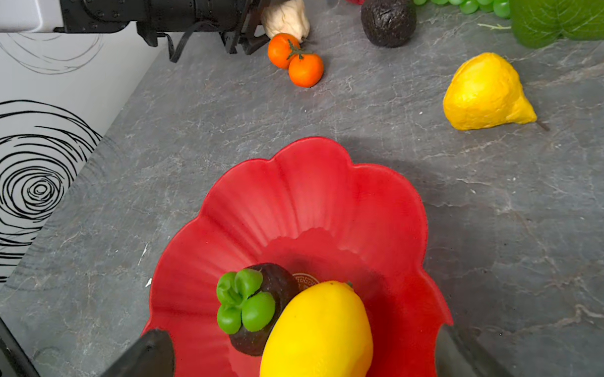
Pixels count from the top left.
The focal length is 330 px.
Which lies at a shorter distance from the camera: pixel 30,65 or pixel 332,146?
Weighing pixel 30,65 against pixel 332,146 for camera distance, the nearer is pixel 332,146.
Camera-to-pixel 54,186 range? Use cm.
The z-distance from the camera to pixel 54,186 is 67.4 centimetres.
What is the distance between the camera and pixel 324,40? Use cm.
In this image, the depth of pixel 324,40 is roughly 43.7 centimetres.
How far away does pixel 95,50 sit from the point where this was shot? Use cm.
In this image, the depth of pixel 95,50 is roughly 69.4 centimetres.
